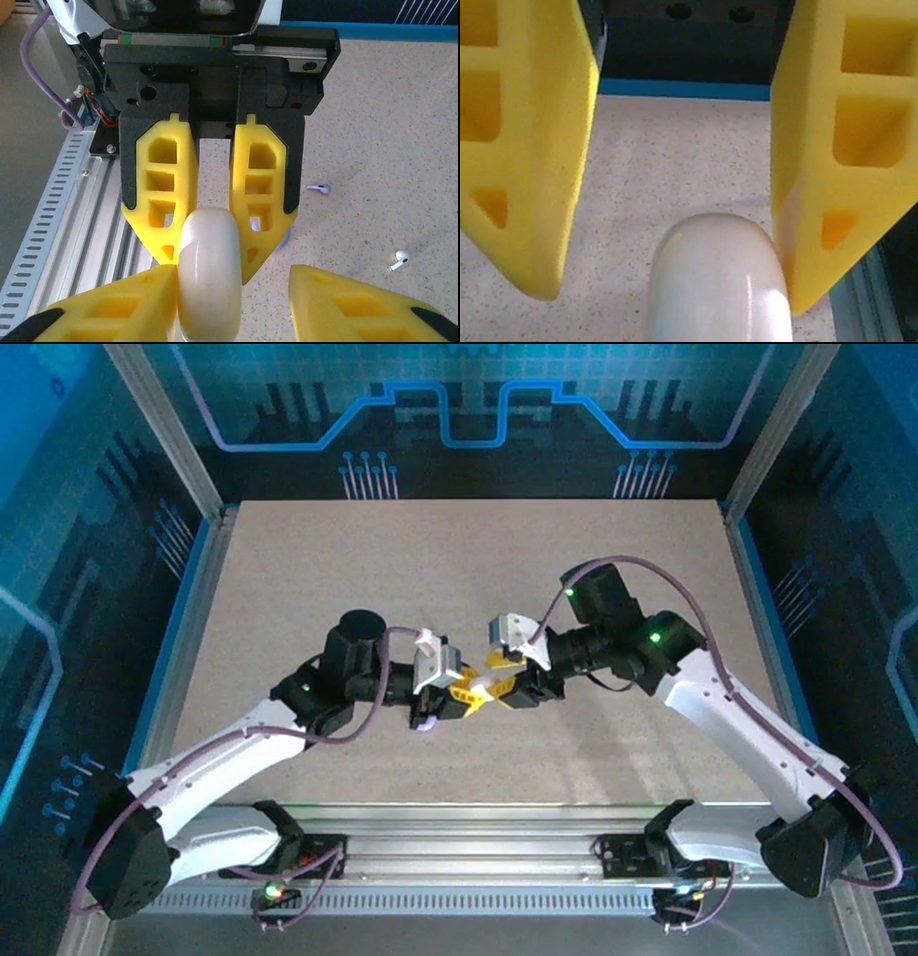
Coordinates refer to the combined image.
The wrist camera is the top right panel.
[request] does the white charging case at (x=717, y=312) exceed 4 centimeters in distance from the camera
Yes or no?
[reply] yes
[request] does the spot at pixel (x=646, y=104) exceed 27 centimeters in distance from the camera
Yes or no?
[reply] yes
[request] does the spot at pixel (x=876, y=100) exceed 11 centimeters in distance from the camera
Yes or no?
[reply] no
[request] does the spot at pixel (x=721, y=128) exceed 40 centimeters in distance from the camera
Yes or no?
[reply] yes
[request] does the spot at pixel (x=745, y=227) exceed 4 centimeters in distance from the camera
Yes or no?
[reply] yes
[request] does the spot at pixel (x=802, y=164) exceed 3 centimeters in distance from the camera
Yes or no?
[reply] yes
